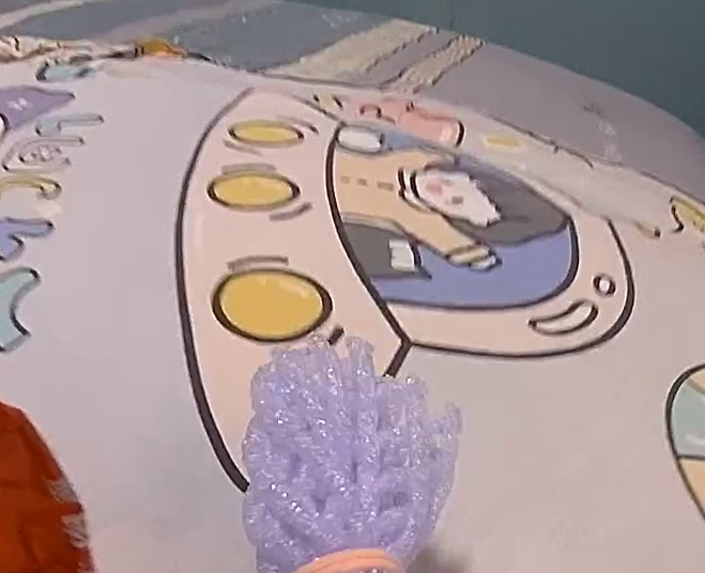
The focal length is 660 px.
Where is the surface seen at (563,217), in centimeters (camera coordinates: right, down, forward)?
(11.7, -4.3, 35.9)

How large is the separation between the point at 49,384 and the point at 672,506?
8.51 inches

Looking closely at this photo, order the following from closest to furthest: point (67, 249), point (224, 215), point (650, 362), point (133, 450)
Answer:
1. point (133, 450)
2. point (650, 362)
3. point (67, 249)
4. point (224, 215)

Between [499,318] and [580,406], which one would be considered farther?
[499,318]

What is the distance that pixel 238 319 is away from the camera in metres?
0.246

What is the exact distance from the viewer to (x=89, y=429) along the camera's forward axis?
0.645 ft

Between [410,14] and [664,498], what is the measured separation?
51.44 inches

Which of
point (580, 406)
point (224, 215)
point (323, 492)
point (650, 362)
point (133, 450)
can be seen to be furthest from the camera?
point (224, 215)

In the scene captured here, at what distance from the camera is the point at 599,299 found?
28.8 cm

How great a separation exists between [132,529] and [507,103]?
2.524 ft

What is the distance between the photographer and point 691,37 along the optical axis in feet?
3.641

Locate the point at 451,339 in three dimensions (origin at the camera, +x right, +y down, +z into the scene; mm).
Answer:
(37, 19, 246)

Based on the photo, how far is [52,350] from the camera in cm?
22.9

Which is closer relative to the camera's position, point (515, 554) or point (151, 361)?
point (515, 554)

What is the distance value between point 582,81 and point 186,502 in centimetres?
115.4

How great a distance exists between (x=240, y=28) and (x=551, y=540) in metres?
1.009

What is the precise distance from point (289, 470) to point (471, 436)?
3.69 inches

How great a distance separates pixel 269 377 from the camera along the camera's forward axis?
145 mm

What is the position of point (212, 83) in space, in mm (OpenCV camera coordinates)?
(-109, -167, 505)

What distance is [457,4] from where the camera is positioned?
127.4 cm

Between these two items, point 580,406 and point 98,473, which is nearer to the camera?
point 98,473

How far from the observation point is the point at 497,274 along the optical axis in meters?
0.292

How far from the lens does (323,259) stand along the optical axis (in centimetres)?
28.6
